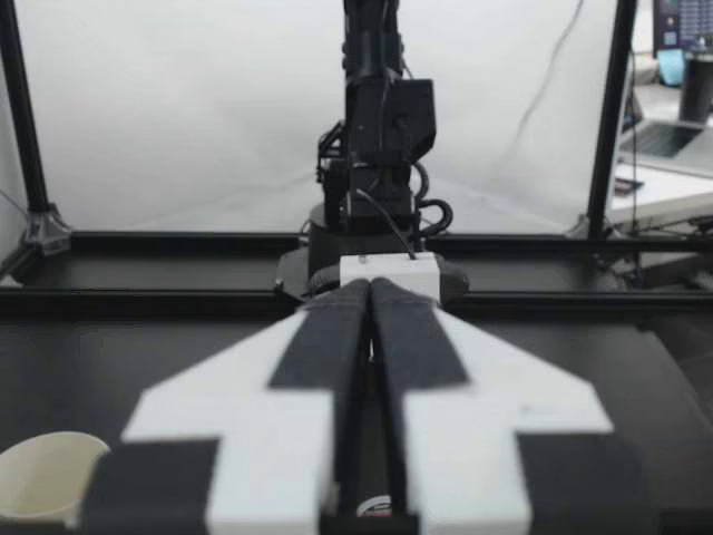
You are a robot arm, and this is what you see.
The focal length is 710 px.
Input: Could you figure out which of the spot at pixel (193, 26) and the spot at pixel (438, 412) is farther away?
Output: The spot at pixel (193, 26)
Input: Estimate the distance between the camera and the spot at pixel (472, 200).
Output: 95 centimeters
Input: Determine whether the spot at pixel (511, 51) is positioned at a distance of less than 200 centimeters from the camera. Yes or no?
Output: Yes
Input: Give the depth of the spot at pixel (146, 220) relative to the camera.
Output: 96 centimeters
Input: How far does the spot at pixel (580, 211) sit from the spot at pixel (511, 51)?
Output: 24 centimeters
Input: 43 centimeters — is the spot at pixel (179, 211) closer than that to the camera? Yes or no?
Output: No
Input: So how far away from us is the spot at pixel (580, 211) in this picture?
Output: 96 centimeters
